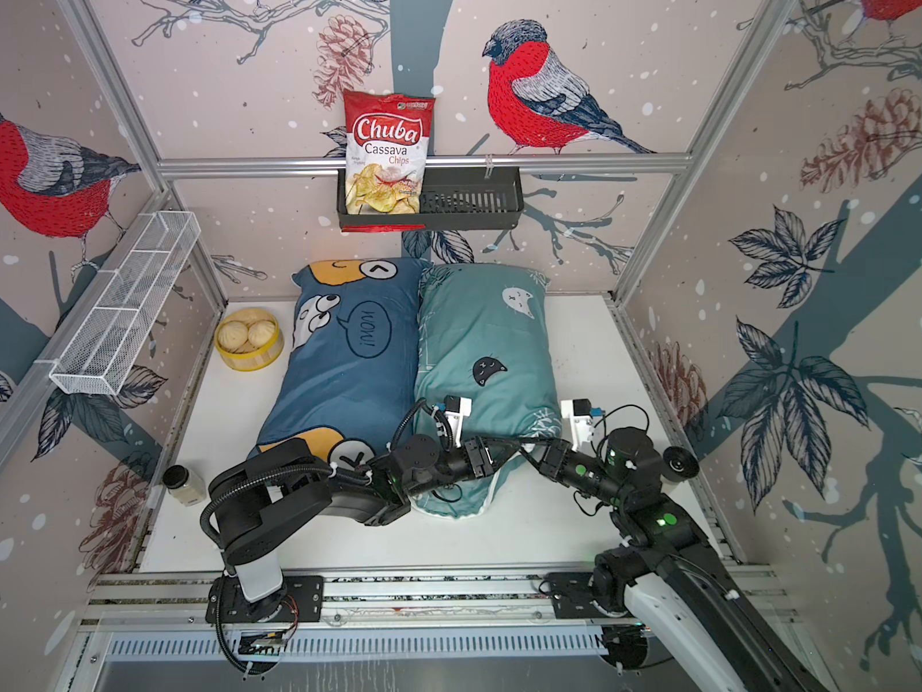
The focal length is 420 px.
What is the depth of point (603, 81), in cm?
84.5
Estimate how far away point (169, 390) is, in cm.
102.6
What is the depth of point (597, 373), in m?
1.065
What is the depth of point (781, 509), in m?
0.747
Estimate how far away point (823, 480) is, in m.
0.671
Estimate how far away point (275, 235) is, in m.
1.125
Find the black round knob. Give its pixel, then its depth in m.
(677, 463), 0.789 m
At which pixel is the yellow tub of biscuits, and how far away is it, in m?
(247, 339), 1.086 m
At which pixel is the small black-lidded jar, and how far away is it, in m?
(177, 475), 0.798 m
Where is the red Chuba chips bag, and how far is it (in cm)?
(389, 137), 84.2 cm
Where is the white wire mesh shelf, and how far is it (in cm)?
(89, 363), 70.6 cm
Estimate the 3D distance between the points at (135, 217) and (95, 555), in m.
0.669
